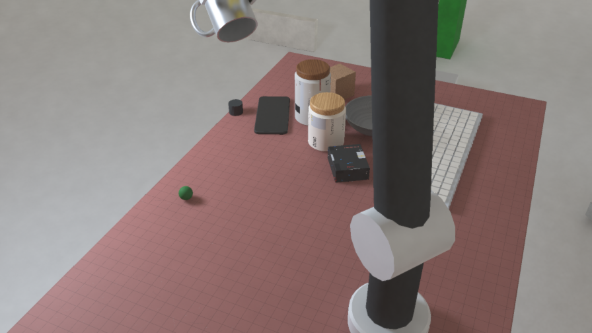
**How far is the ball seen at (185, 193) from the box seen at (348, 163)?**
around 32.2 cm

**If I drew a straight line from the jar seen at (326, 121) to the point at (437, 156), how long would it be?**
around 24.1 cm

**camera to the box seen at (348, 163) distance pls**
around 109.9 cm

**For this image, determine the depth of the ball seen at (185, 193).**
around 104.2 cm

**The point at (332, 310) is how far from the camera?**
around 85.4 cm

